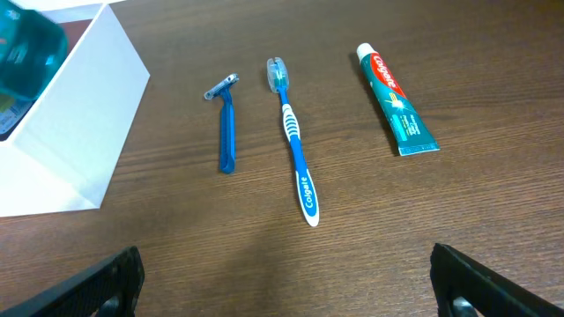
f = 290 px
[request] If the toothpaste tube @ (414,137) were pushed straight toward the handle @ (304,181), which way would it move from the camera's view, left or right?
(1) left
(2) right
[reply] (1)
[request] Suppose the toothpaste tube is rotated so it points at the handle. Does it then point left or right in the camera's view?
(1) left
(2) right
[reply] (1)
